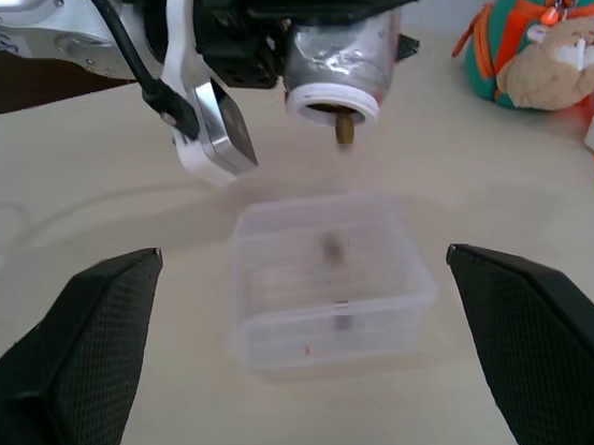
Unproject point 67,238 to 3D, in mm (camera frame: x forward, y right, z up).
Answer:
(324, -182, -13)

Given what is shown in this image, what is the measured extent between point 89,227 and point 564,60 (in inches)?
16.51

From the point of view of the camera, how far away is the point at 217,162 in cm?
19.9

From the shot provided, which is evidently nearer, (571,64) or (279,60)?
(279,60)

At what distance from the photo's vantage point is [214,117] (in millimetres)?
192

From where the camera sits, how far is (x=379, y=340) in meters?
0.230

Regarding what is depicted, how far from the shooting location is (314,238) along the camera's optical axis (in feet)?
0.995

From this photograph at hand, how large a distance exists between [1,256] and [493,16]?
1.767 feet

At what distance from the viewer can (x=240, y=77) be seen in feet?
0.722

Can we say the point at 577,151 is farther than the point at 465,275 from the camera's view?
Yes

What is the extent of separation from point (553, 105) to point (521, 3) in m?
0.111

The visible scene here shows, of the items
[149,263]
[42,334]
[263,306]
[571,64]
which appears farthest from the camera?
[571,64]

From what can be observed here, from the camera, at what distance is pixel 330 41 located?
0.186m

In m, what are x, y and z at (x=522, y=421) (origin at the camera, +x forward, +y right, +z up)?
(0.074, 0.039, -0.034)

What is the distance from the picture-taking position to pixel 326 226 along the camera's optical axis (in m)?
0.313

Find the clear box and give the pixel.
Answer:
(257, 325)

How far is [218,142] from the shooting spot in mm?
193
